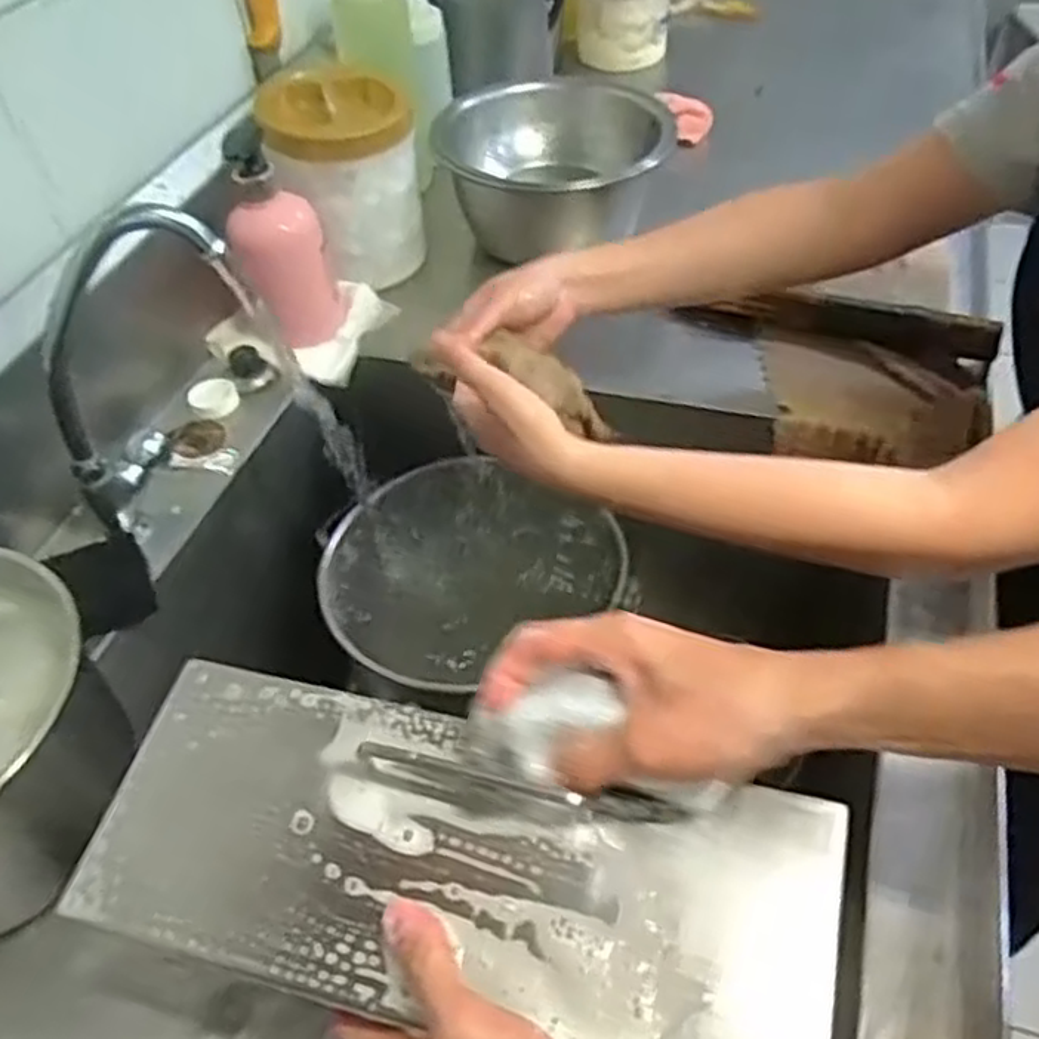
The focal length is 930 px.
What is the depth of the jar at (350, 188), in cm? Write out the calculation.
Endpoints: (319, 63), (383, 290)
Real size ≈ 22.5 cm
Size in the image = √((383 − 319)² + (290 − 63)²) = 236 px
Depth = focal length × real size / size in the image = 930 × 22.5 / 236 = 88.7 cm
